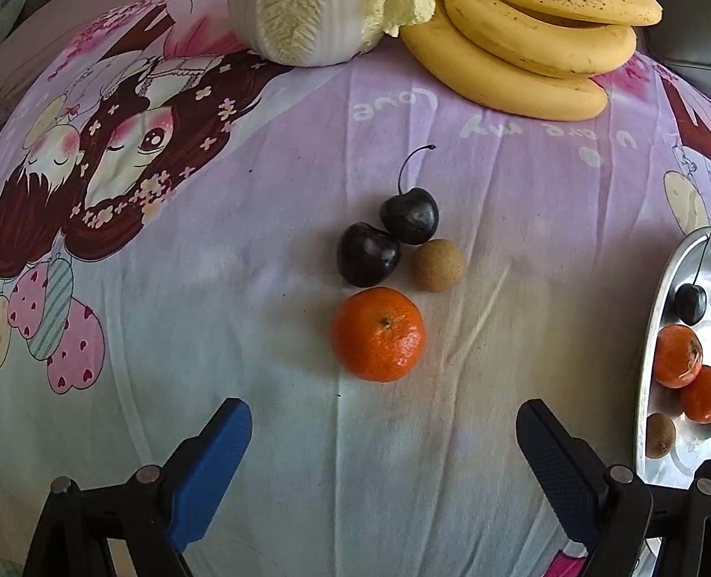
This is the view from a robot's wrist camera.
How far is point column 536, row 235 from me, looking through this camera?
From the lens, point column 536, row 235 is about 170mm away.
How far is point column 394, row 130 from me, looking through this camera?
From the lens, point column 394, row 130 is about 189mm away.
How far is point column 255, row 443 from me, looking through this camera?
From the lens, point column 255, row 443 is about 151mm away.
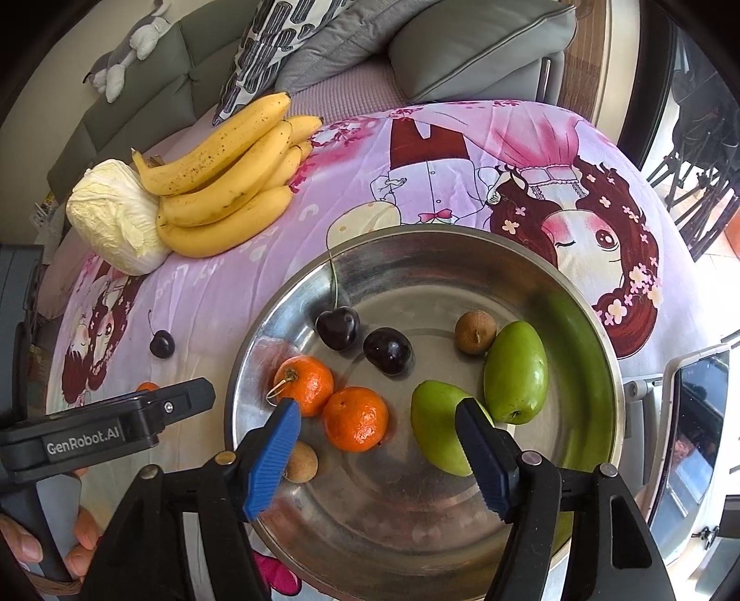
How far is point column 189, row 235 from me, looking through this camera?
From the lens, point column 189, row 235 is about 247mm away.
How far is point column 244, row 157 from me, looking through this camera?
From the lens, point column 244, row 157 is about 219mm away.
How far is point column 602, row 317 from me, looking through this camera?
From the lens, point column 602, row 317 is about 148mm away.
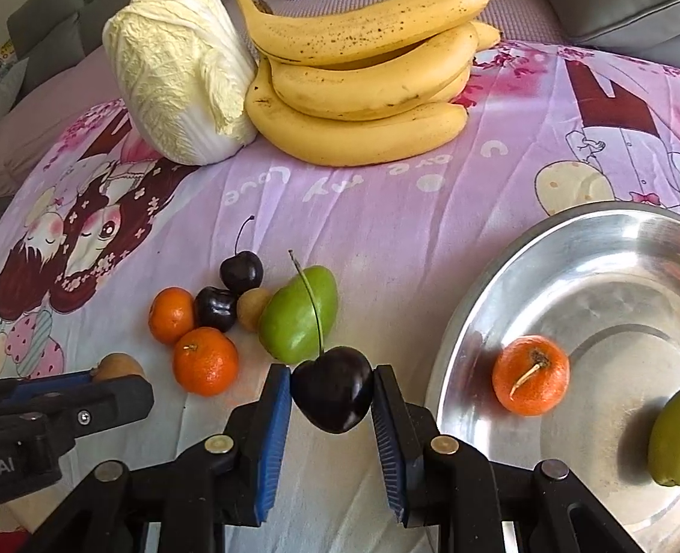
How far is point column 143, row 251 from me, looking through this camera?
From the lens, point column 143, row 251 is about 284mm away.
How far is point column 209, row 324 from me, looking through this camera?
From the lens, point column 209, row 324 is about 218mm away.
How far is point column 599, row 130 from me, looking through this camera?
From the lens, point column 599, row 130 is about 228mm away.
